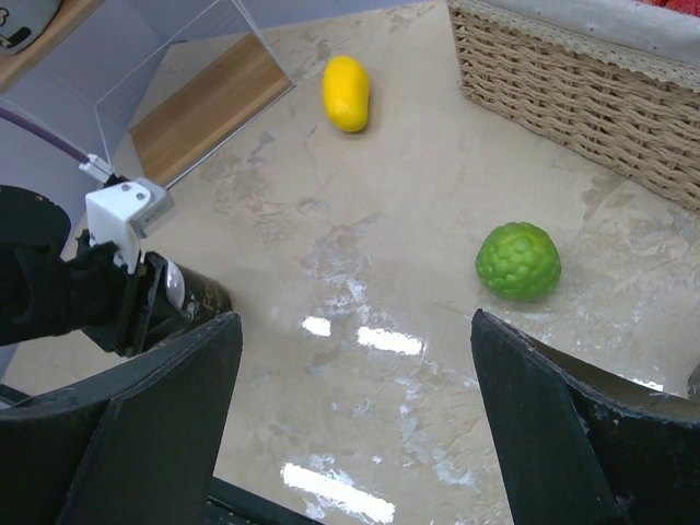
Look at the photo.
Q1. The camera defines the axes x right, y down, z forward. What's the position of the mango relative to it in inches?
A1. (-0.6, -9.8, 22.1)

